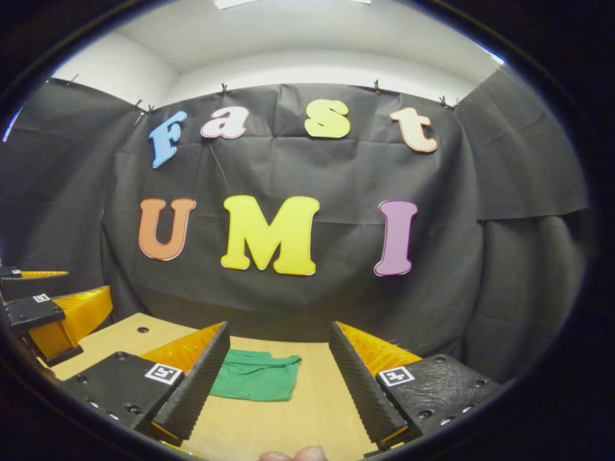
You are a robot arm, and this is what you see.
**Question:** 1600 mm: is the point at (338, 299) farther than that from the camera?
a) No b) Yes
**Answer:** a

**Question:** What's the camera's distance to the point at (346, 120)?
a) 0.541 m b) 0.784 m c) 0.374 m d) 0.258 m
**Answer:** b

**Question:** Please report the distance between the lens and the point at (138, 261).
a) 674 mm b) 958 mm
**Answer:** a

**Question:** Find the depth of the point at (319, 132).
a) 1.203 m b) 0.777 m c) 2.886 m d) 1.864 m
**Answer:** b

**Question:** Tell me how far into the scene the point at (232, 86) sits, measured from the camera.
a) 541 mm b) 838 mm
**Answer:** b

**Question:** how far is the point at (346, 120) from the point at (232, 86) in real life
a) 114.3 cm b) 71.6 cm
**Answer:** b

